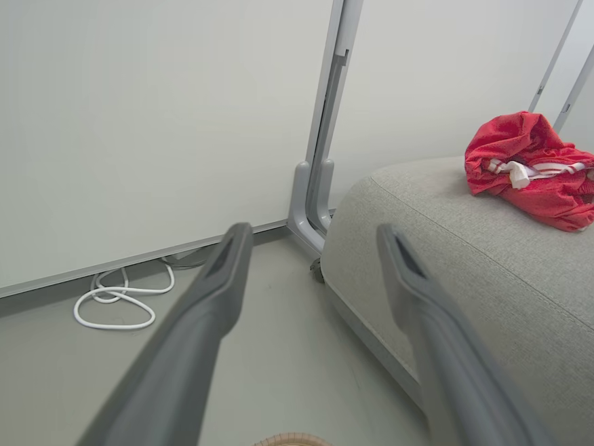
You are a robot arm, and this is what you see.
How far is the surface at column 9, row 83 from me, looking through this camera? Answer in centimetres. Format: JSON
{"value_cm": 44}
Find the distance between the surface at column 135, row 156 and the surface at column 151, row 182. Answer in centimetres. Format: JSON
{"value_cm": 6}
Relative to the surface at column 536, row 218, how far back does the surface at column 151, row 182 sit? Answer in centimetres. Format: JSON
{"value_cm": 21}
Tell me the distance from the viewpoint to the surface at column 167, row 26. Answer in centimetres. Format: JSON
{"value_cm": 50}
How far away does the surface at column 78, row 73 sit from the point where this was shot? Answer in centimetres. Format: JSON
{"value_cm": 48}
Tell me the distance between the camera and the surface at column 477, row 89. Answer in centimetres. Format: JSON
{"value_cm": 103}
How far back from the lens is the surface at column 135, row 156? Answer in centimetres. Format: JSON
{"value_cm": 58}
